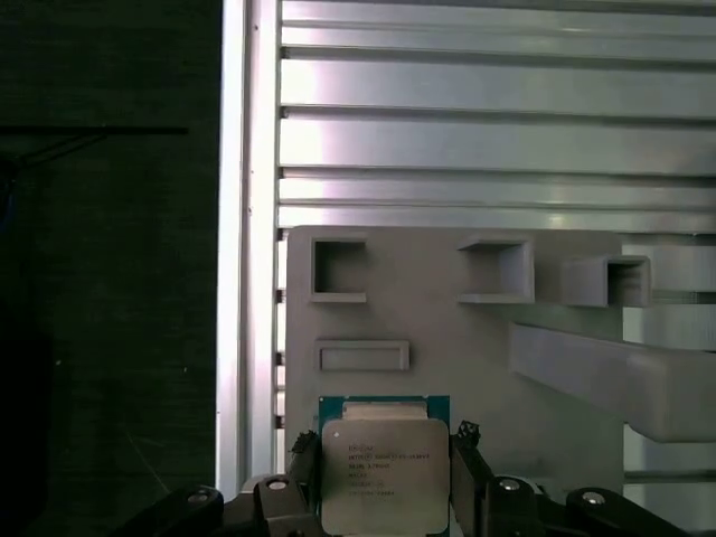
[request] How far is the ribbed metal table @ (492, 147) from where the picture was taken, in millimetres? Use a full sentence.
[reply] Looking through the camera, the ribbed metal table @ (492, 147) is about 294 millimetres away.
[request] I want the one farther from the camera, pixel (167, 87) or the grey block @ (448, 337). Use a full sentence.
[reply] Of pixel (167, 87) and the grey block @ (448, 337), the one farther from the camera is pixel (167, 87).
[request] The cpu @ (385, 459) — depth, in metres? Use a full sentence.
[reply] The z-distance from the camera to the cpu @ (385, 459) is 0.147 metres.
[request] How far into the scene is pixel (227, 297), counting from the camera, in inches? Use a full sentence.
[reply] The estimated depth of pixel (227, 297) from the camera is 11.1 inches.
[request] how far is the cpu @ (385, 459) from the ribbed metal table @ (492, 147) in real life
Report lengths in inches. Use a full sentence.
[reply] The direct distance between the ribbed metal table @ (492, 147) and the cpu @ (385, 459) works out to 8.8 inches.
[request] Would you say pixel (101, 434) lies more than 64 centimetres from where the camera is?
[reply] yep
